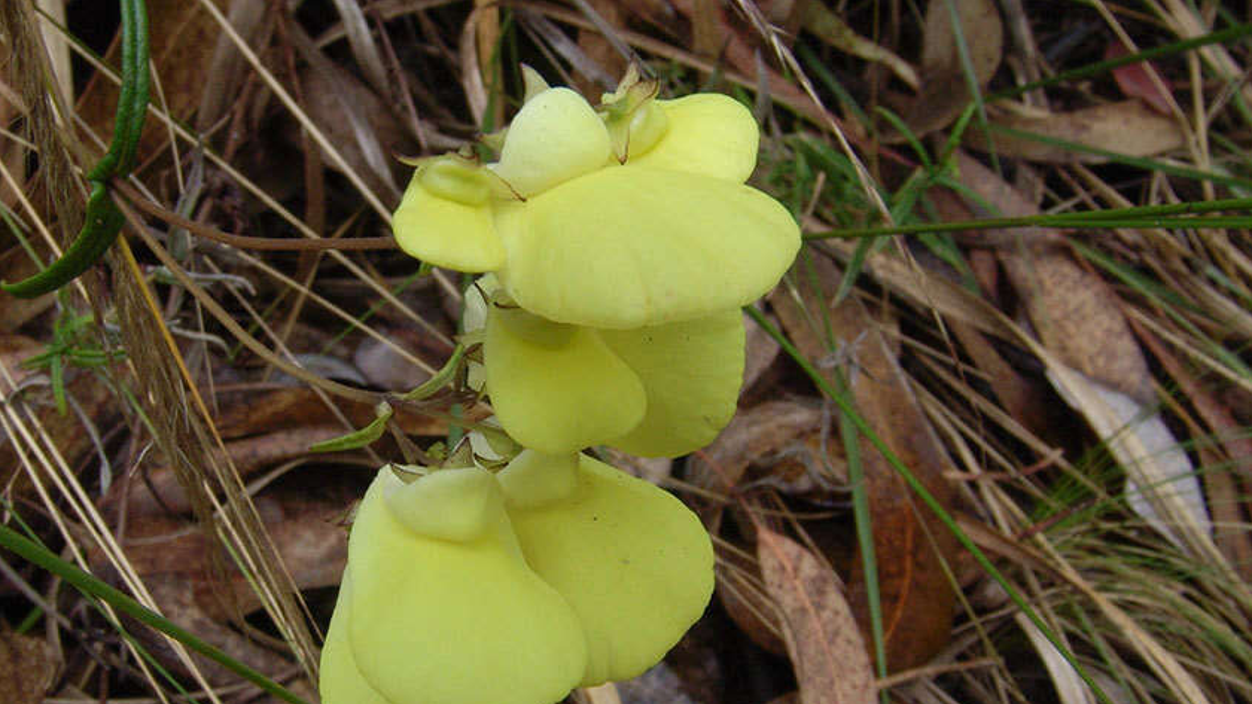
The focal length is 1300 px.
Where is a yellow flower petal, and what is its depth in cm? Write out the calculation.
Pixel: (643, 249)
Edge pixels: (508, 256), (797, 238)
Size in the image = sqrt((797 - 508)^2 + (256 - 238)^2) = 290 px
Physical size ≈ 2.6 cm
Depth = focal length * physical size / size in the image = 1300 * 2.6 / 290 = 11.7 cm
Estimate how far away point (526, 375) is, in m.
0.129
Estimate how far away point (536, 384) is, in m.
0.128
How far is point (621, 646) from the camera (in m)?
0.143
